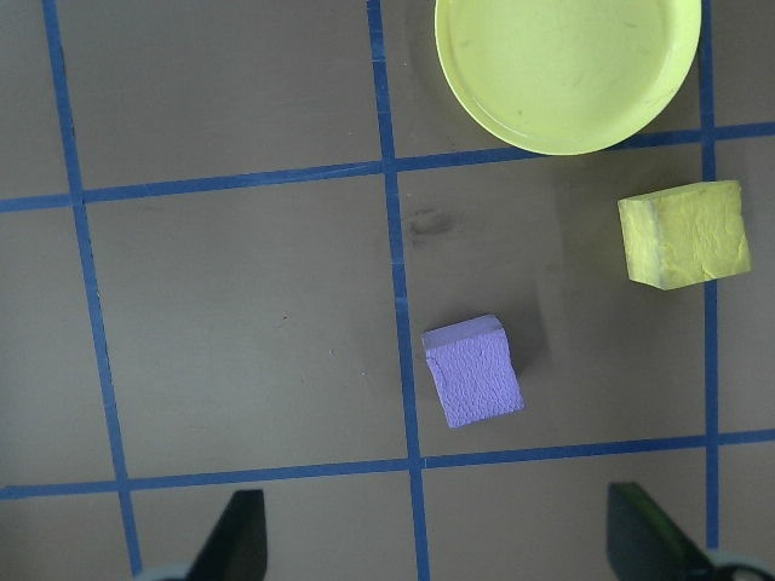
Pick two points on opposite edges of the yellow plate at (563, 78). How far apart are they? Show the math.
Physical span ≈ 16.5 cm
Opposite edges: (447, 77), (683, 77)
Span in pixels = 683 − 447 = 236 px
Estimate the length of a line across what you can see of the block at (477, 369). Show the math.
Physical span ≈ 5.2 cm
Opposite edges: (435, 381), (510, 360)
Span in pixels = √((510 − 435)² + (381 − 360)²) = 78 px
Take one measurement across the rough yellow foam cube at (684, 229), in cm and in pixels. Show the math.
Physical span ≈ 6.3 cm
Opposite edges: (678, 188), (692, 284)
Span in pixels = √((692 − 678)² + (284 − 188)²) = 97 px
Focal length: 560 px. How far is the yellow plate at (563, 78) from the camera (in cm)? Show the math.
Distance = focal length × physical span / span in pixels = 560 × 16.5 / 236 = 39.2 cm
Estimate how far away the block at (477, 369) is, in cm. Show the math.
Distance = focal length × physical span / span in pixels = 560 × 5.2 / 78 = 37.3 cm
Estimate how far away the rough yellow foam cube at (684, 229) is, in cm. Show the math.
Distance = focal length × physical span / span in pixels = 560 × 6.3 / 97 = 36.4 cm
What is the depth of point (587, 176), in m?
0.418
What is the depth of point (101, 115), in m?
0.422
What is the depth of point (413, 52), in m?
0.409
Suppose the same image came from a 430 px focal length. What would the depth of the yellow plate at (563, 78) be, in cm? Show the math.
Distance = focal length × physical span / span in pixels = 430 × 16.5 / 236 = 30.1 cm
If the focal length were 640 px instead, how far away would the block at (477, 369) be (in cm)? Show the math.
Distance = focal length × physical span / span in pixels = 640 × 5.2 / 78 = 42.7 cm
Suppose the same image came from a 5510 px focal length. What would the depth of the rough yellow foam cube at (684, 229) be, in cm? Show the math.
Distance = focal length × physical span / span in pixels = 5510 × 6.3 / 97 = 357.9 cm
